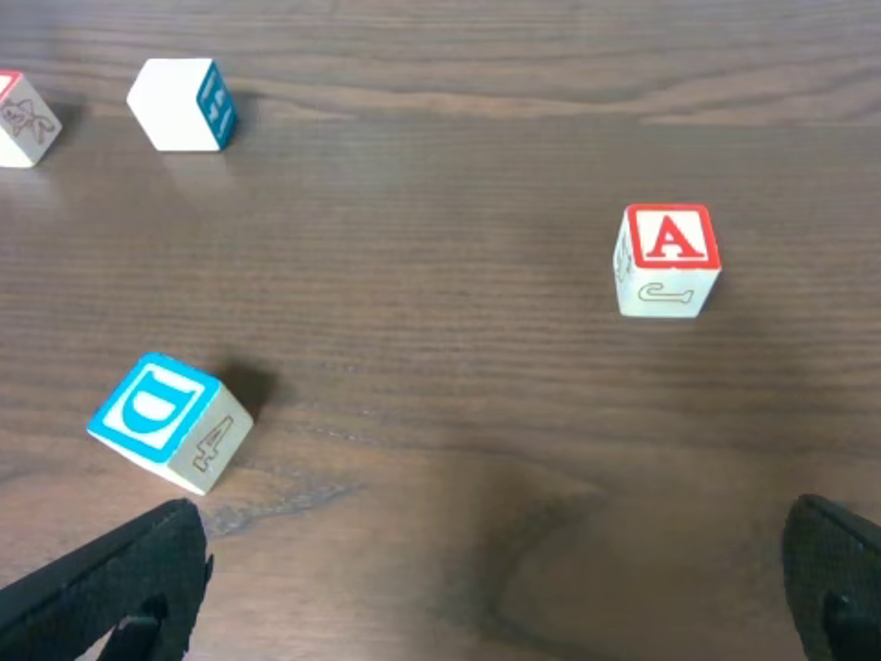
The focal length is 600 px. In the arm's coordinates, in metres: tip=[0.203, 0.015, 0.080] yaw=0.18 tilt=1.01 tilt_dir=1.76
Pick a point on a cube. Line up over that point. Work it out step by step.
Cube: pixel (667, 265)
Going straight down, the gripper lands at: (492, 624)
Gap right in the picture ≈ 0.060 m
Gap up in the picture ≈ 0.106 m
Picture right, in the arm's axes = (cos(yaw), sin(yaw)) = (cos(0.18), sin(0.18)) = (0.984, 0.179)
Picture up, in the arm's axes = (-sin(yaw), cos(yaw)) = (-0.179, 0.984)
Move = gap right · picture right + gap up · picture up = 0.060 · (0.984, 0.179) + 0.106 · (-0.179, 0.984) = (0.040, 0.115) m
Goal = tip + move = (0.203, 0.015) + (0.040, 0.115) = (0.243, 0.130) m
Distance to move = √(0.040² + 0.115²) = 0.122 m
Lined up already (within 0.02 m)? 0.122 ≥ 0.02, so no
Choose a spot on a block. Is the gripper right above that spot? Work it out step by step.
Block: pixel (173, 423)
Going straight down, the gripper lands at: (492, 624)
Gap right in the picture ≈ -0.093 m
Gap up in the picture ≈ 0.048 m
Picture right, in the arm's axes = (cos(yaw), sin(yaw)) = (cos(0.18), sin(0.18)) = (0.984, 0.179)
Picture up, in the arm's axes = (-sin(yaw), cos(yaw)) = (-0.179, 0.984)
Move = gap right · picture right + gap up · picture up = -0.093 · (0.984, 0.179) + 0.048 · (-0.179, 0.984) = (-0.100, 0.031) m
Goal = tip + move = (0.203, 0.015) + (-0.100, 0.031) = (0.103, 0.046) m
Distance to move = √((-0.100)² + 0.031²) = 0.105 m
Lined up (within 0.02 m)? 0.105 ≥ 0.02, so no
